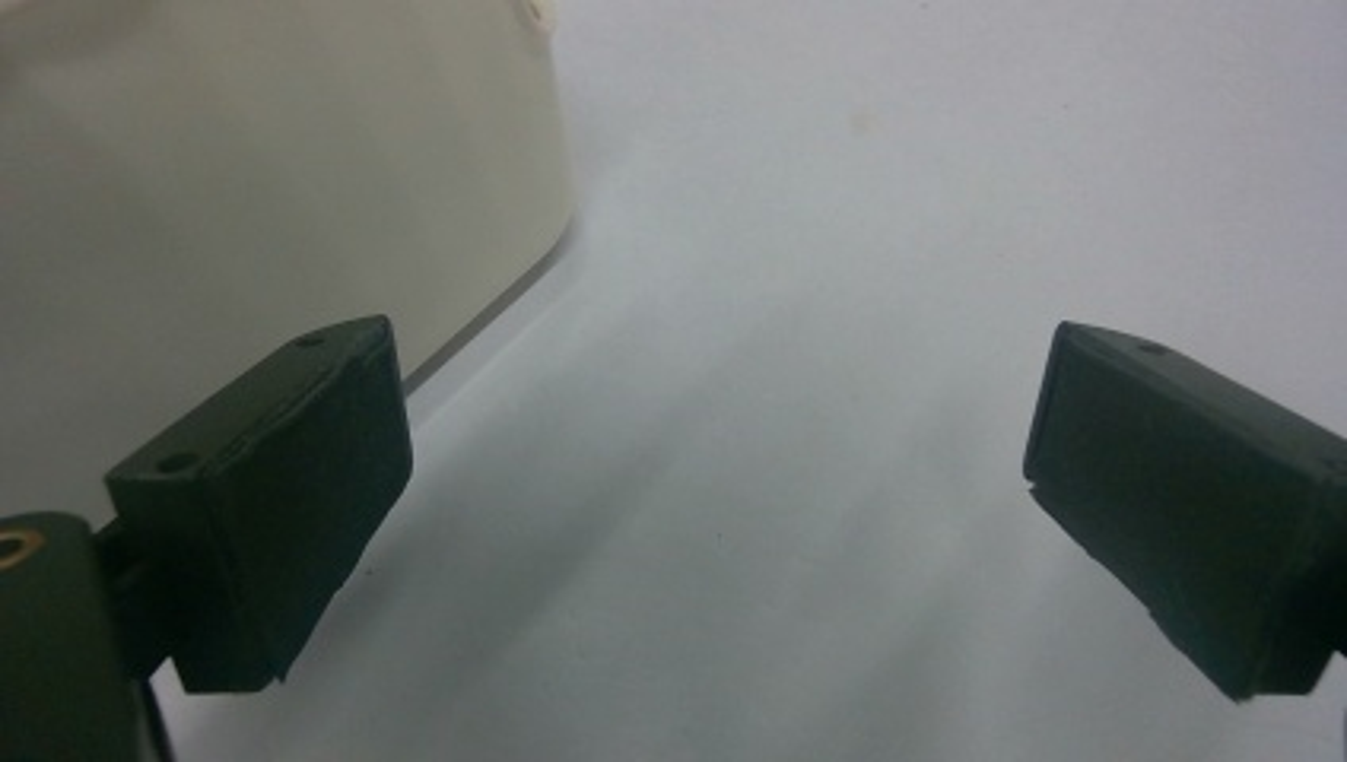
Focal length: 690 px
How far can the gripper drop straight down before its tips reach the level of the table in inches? 1.2
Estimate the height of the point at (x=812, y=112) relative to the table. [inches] 0.0
